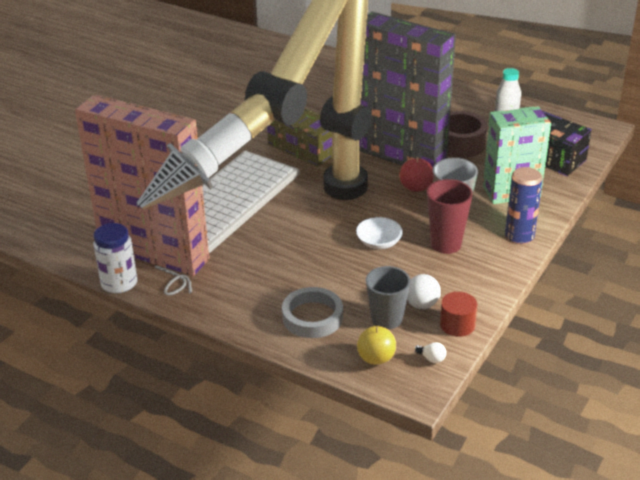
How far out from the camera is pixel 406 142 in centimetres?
205.3

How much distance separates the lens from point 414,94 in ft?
6.50

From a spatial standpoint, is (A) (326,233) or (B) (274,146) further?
(B) (274,146)

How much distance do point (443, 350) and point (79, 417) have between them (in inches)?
44.62

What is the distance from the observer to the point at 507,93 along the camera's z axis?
2.09 metres

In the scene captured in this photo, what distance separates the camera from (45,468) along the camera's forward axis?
2.35m

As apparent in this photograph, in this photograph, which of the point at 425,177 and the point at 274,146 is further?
the point at 274,146

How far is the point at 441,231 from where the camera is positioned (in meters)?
1.84

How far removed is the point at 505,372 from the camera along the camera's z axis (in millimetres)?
2556

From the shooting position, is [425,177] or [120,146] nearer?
[120,146]

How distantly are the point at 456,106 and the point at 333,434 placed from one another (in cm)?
78.0

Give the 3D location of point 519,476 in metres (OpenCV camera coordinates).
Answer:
(0.431, 0.511, 2.306)

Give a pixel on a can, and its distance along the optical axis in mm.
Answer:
[523, 205], 1834 mm

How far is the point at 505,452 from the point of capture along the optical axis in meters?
2.36

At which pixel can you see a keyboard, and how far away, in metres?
(241, 193), 2.002 metres

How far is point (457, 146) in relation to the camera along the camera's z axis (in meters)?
2.10

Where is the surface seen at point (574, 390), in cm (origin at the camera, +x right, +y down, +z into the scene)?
(59.7, 35.3, 250.6)

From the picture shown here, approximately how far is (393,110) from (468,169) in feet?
0.68

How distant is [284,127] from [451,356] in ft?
2.14
